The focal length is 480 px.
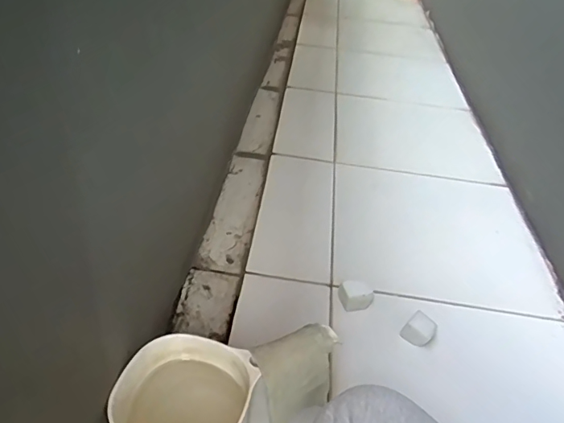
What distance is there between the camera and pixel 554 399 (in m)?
0.692

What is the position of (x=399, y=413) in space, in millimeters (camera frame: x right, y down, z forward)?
(106, 184, 446)

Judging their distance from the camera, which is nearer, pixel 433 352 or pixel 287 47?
pixel 433 352

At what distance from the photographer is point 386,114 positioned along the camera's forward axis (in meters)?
1.459

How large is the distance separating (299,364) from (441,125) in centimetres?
98.8

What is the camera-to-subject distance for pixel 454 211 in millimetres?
1035

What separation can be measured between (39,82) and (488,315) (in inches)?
45.42

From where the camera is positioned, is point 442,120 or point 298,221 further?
point 442,120

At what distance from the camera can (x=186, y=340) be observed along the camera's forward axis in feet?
1.879

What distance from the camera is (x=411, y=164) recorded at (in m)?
1.411

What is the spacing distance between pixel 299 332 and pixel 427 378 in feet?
0.803

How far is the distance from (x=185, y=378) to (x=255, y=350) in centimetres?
10.6

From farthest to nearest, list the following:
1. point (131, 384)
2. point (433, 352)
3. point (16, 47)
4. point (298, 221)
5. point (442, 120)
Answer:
point (442, 120) → point (16, 47) → point (298, 221) → point (433, 352) → point (131, 384)

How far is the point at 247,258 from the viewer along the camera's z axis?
85.3cm

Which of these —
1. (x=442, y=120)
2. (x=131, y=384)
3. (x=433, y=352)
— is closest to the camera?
(x=131, y=384)

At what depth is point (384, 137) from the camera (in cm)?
146.1

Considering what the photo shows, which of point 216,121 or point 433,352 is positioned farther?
point 216,121

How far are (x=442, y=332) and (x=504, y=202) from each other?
400 mm

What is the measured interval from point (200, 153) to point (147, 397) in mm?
672

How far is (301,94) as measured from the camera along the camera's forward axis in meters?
1.375

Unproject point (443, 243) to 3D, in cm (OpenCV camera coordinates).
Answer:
(33.4, 6.6, 102.4)

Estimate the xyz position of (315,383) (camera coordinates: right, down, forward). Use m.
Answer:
(0.039, 0.200, 0.567)

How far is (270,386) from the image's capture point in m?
0.553
